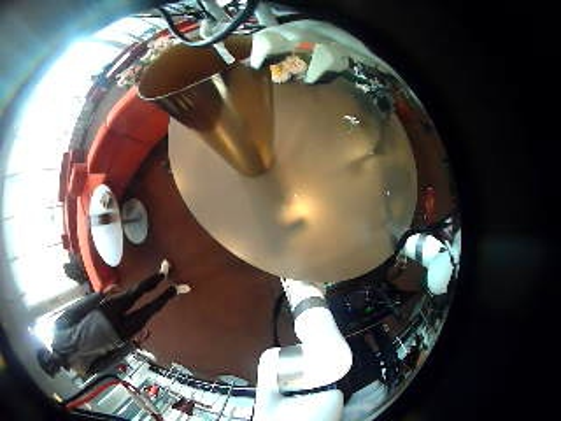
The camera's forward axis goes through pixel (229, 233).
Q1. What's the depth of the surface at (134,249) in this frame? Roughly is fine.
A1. 65 inches.

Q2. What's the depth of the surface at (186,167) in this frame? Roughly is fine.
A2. 14 inches.

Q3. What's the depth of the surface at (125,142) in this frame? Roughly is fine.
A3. 35 inches.

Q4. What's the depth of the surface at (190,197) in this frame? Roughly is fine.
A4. 14 inches.

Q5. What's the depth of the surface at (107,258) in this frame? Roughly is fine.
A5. 46 inches.

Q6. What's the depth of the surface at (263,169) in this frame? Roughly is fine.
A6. 10 inches.

